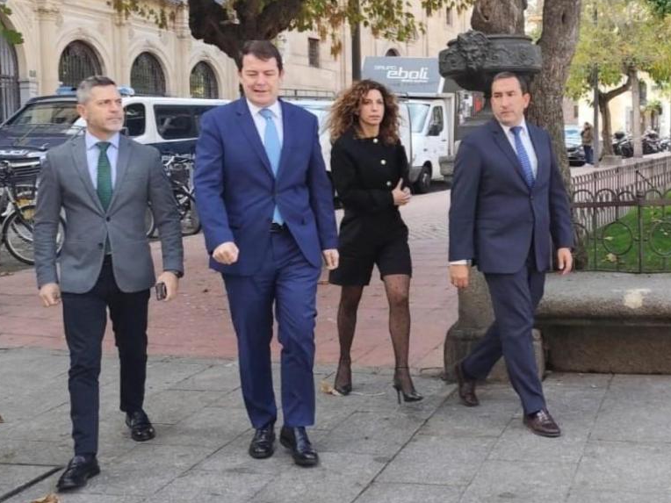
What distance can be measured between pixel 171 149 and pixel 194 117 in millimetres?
898

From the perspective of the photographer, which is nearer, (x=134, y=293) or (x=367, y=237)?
(x=134, y=293)

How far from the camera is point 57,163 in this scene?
469 centimetres

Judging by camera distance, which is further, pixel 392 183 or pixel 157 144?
pixel 157 144

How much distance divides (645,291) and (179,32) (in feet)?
92.3

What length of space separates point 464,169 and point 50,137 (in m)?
11.8

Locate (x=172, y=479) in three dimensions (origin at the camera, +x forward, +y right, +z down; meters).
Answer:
(4.57, -0.69, 0.97)

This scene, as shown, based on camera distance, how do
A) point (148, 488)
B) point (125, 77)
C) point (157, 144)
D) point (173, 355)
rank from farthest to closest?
point (125, 77), point (157, 144), point (173, 355), point (148, 488)

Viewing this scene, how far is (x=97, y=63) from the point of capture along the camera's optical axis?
29.3 m

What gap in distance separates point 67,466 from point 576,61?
37.1 m

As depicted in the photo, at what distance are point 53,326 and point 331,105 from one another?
365 cm

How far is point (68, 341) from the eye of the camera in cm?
472

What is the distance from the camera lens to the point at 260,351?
4.88 meters

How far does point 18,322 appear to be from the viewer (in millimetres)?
8770

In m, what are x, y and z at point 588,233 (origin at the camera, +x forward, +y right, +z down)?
(6.79, 1.59, -0.12)

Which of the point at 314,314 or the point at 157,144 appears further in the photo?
the point at 157,144

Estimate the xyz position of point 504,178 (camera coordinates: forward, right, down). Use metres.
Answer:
(5.03, 0.79, -0.34)

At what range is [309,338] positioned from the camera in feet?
15.6

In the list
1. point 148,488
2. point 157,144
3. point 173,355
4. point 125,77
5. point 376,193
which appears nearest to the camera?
point 148,488

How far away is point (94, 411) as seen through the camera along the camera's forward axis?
4675mm

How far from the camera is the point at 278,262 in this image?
475 centimetres

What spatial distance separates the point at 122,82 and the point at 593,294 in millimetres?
25596

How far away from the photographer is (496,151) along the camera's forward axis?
5.04 meters
